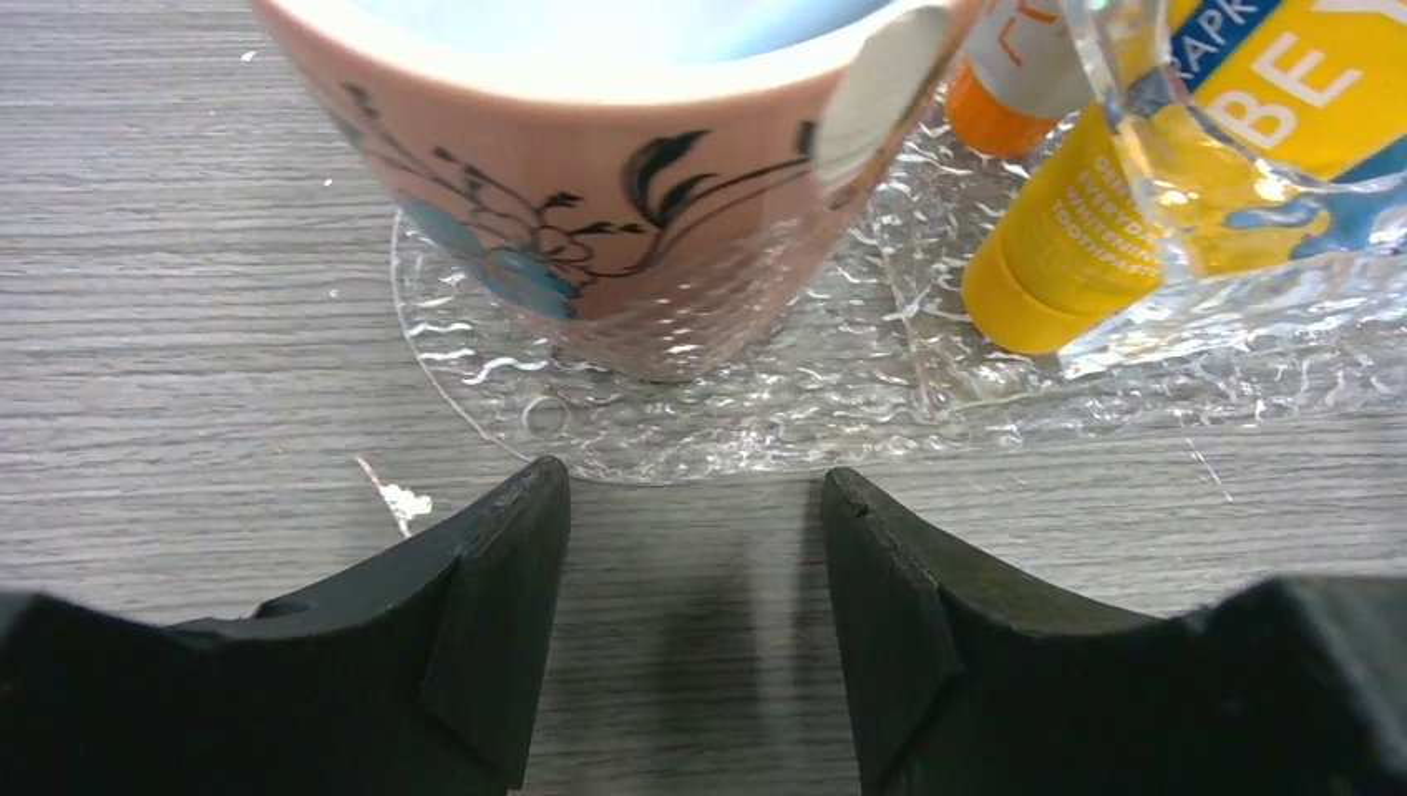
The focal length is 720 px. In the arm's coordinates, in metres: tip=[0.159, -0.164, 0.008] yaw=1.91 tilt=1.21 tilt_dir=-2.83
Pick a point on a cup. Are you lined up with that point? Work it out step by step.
Cup: pixel (632, 150)
Where the gripper would land if lowered vertically: (690, 492)
Gap right in the image: about -0.010 m
Gap up in the image: about 0.009 m
Image right, in the arm's axes = (cos(yaw), sin(yaw)) = (cos(1.91), sin(1.91)) = (-0.333, 0.943)
Image up, in the arm's axes = (-sin(yaw), cos(yaw)) = (-0.943, -0.333)
Move = gap right * image right + gap up * image up = -0.010 * (-0.333, 0.943) + 0.009 * (-0.943, -0.333) = (-0.005, -0.012) m
Goal = tip + move = (0.159, -0.164) + (-0.005, -0.012) = (0.154, -0.176) m
Distance to move = sqrt((-0.005)^2 + (-0.012)^2) = 0.013 m
Lined up (within 0.02 m)? 0.013 < 0.02, so yes
